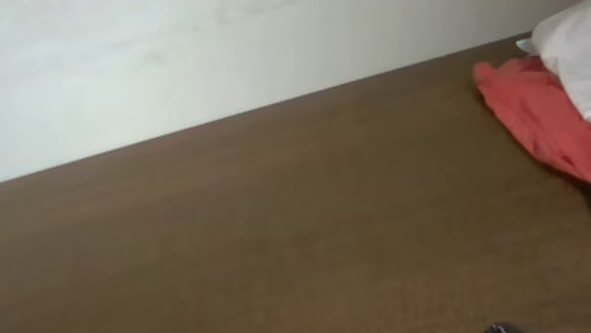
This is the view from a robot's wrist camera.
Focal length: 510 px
### The surface at column 588, row 95 vs the surface at column 128, row 283, which is nearer the lens? Answer in a sentence.
Of the surface at column 588, row 95 and the surface at column 128, row 283, the shallower in depth is the surface at column 128, row 283.

### Is it the surface at column 101, row 33 or the surface at column 422, row 238 that's closer to the camera? Answer in a sentence.
Comparing the surface at column 101, row 33 and the surface at column 422, row 238, the smaller distance from the camera belongs to the surface at column 422, row 238.

### The surface at column 437, row 123 vs the surface at column 204, row 108: is the first one farther from the camera? Return a boolean.
false

### Tell me the distance between the camera and the surface at column 305, row 64. Use m. Answer in a sentence.
The distance between the lens and the surface at column 305, row 64 is 0.613 m.

### Give the 3D distance separating the surface at column 305, row 64 and the surface at column 588, row 95. Use m. Answer in a sentence.
The distance of the surface at column 305, row 64 from the surface at column 588, row 95 is about 0.291 m.

### How distant is the surface at column 128, row 283 from the surface at column 422, row 238 in m? Answer in a sentence.
As the crow flies, the surface at column 422, row 238 to the surface at column 128, row 283 is 0.226 m.

